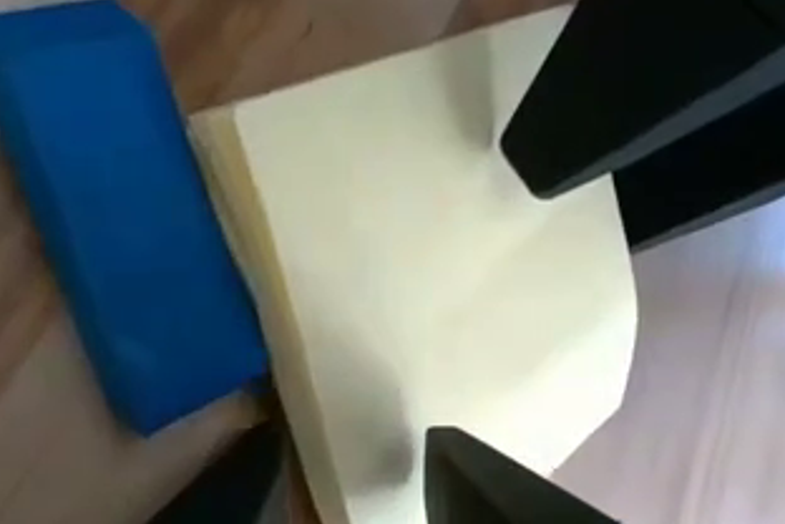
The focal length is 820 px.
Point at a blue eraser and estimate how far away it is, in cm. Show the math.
Pixel: (66, 56)
Edges: (47, 8), (196, 410)
Span in pixels = sqrt((196 - 47)^2 + (410 - 8)^2) = 429 px
True span: about 4.6 cm
Depth = focal length * true span / span in pixels = 820 * 4.6 / 429 = 8.8 cm
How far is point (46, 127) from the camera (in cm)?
8.3
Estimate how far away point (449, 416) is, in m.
0.119
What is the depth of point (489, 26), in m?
0.134
